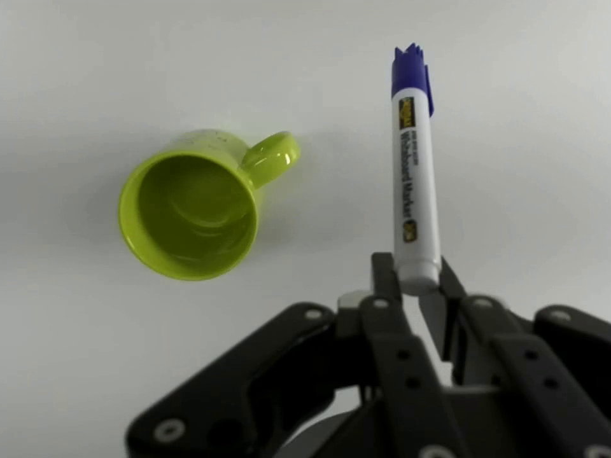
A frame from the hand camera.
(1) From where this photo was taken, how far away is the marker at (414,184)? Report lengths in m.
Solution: Close to 0.16 m.
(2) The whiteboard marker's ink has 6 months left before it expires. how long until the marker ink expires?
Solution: 6 months
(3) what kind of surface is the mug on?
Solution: a plain whitish surface
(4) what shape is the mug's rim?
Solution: The mug's rim is round.
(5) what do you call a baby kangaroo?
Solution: a joey
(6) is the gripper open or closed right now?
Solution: closed on the marker
